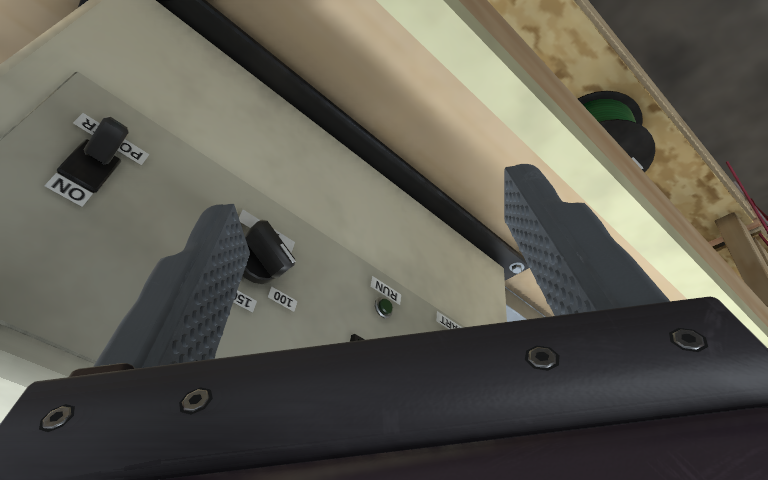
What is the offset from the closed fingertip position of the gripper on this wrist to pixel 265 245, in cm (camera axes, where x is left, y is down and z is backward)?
(7.0, 1.3, -14.4)

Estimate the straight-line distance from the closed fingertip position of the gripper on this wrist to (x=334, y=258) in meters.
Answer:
0.221

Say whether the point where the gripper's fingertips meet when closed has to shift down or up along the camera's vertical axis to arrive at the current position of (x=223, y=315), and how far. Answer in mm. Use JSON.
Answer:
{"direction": "down", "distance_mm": 30}

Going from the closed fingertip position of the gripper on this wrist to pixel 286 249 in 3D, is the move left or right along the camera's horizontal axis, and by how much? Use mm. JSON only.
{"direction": "left", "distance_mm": 57}

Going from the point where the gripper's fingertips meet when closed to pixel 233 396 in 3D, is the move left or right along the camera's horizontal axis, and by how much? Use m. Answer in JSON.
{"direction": "left", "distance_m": 0.018}

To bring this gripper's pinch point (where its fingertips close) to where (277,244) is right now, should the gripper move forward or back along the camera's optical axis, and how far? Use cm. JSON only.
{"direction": "forward", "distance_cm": 14.3}

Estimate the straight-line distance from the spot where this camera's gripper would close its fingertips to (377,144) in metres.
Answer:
0.315

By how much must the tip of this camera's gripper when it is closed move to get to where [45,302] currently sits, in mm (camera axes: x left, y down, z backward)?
(158, 39, -71)

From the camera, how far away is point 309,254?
1.196ft

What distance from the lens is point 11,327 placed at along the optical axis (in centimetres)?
22.2

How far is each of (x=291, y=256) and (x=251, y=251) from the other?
29 millimetres

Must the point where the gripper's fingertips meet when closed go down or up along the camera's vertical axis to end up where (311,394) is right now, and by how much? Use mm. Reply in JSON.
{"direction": "down", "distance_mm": 32}

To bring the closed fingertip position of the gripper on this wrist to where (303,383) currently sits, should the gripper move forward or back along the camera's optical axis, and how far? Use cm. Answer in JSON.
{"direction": "back", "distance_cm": 9.2}

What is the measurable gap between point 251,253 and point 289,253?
2.7 centimetres

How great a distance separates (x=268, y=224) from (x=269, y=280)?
0.123ft

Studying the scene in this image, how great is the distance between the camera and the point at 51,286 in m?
0.239

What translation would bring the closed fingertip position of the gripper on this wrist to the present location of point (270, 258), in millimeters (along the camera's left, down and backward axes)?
(68, 21, -146)

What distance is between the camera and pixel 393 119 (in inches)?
17.91

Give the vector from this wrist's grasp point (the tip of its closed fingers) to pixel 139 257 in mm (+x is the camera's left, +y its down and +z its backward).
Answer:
(133, 19, -112)

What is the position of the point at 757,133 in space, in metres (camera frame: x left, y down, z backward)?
(-1.037, -0.296, -1.365)
